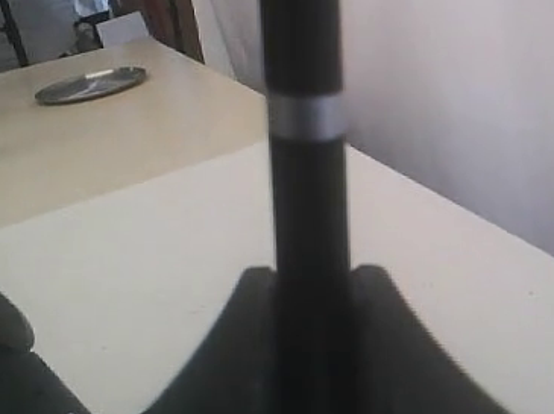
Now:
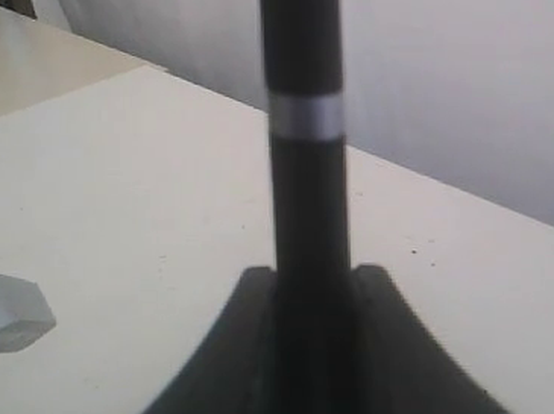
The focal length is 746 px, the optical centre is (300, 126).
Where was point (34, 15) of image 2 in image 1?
[203, 61]
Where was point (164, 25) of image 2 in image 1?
hidden
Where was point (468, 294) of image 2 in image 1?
out of view
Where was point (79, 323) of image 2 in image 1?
hidden
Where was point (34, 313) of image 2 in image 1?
hidden
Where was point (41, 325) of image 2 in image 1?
out of view
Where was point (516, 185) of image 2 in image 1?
out of view
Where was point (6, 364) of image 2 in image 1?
out of view
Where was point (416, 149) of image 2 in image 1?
out of view
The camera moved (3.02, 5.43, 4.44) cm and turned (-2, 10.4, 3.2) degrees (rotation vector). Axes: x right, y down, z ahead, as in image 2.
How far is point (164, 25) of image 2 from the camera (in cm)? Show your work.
Match in image 1: hidden, so can't triangulate
Estimated depth ≈ 125.6 cm
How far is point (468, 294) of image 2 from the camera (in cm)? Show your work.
Match in image 1: out of view, so can't triangulate
Estimated depth ≈ 44.7 cm
